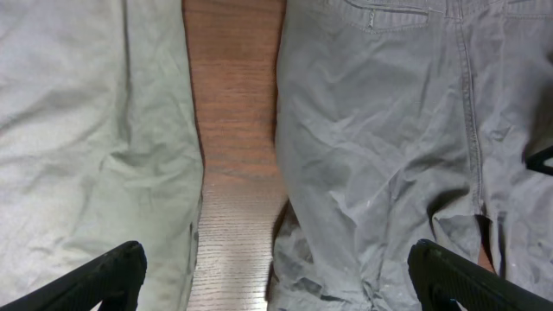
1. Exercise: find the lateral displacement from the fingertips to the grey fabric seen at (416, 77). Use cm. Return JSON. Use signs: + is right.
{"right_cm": 17.1}
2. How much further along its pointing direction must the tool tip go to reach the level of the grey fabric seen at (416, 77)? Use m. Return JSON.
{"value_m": 0.287}
